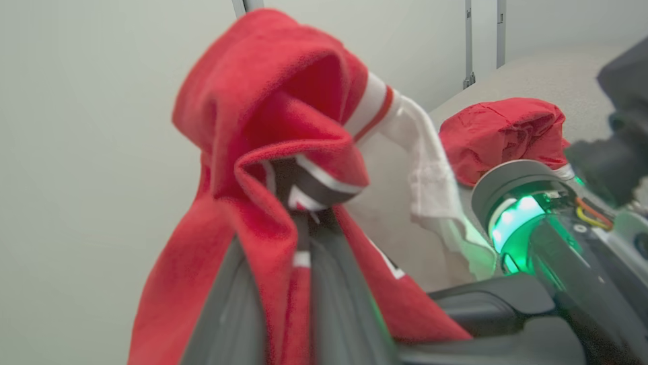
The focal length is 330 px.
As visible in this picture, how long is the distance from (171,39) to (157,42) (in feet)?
0.093

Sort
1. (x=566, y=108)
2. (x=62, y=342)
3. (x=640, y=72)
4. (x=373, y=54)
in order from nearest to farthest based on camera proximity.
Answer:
(x=640, y=72), (x=62, y=342), (x=566, y=108), (x=373, y=54)

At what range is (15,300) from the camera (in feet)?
1.544

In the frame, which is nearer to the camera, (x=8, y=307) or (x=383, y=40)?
(x=8, y=307)

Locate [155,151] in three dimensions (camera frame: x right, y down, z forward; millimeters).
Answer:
(-311, -56, 583)

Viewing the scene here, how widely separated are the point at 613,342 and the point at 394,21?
110.0cm

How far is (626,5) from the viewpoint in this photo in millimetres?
1039

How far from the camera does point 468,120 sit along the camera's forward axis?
482 mm

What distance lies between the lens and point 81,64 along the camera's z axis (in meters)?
0.464

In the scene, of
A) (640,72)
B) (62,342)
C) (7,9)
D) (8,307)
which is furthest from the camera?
(62,342)

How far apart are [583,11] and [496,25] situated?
0.990 feet

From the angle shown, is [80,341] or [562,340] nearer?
[562,340]

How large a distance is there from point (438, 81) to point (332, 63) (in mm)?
1401

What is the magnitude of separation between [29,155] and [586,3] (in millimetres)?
1605

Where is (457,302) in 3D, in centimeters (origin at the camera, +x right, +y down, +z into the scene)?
(4.4, 3.9, 11.3)

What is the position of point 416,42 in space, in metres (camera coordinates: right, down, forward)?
(0.327, -0.497, 1.156)

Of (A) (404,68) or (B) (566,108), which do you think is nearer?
(B) (566,108)

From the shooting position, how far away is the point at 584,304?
107mm

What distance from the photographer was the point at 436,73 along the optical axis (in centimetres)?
131.0

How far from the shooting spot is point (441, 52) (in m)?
1.305

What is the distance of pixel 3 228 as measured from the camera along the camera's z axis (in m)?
0.440

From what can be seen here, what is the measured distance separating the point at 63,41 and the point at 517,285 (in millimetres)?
609

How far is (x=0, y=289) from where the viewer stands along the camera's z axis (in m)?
0.453
